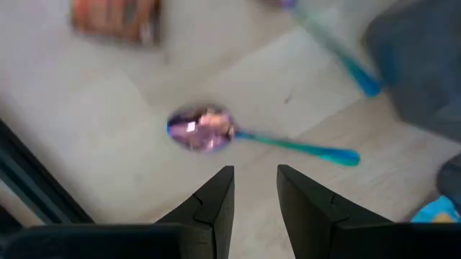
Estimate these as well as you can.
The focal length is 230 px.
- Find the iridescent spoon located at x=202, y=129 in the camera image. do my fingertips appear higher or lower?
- Lower
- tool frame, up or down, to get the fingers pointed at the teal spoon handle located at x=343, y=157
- Down
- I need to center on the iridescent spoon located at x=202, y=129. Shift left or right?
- Left
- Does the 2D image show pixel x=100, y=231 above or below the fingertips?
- Below
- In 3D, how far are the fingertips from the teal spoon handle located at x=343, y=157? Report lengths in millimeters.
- 177 millimeters
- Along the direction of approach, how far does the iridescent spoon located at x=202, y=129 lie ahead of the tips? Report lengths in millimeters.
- 109 millimeters
